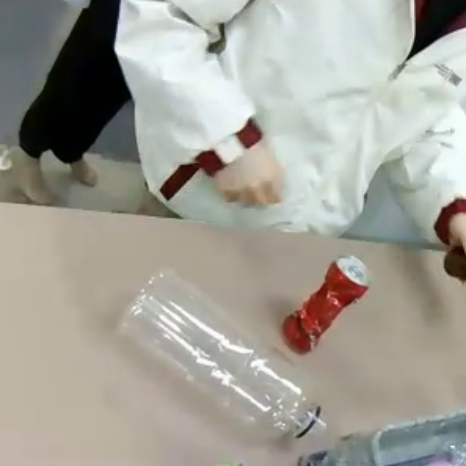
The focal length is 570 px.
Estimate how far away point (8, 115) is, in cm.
174.4
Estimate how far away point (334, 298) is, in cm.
64.7
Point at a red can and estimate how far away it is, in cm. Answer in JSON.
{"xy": [325, 306], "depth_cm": 65.5}
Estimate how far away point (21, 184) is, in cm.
162.5
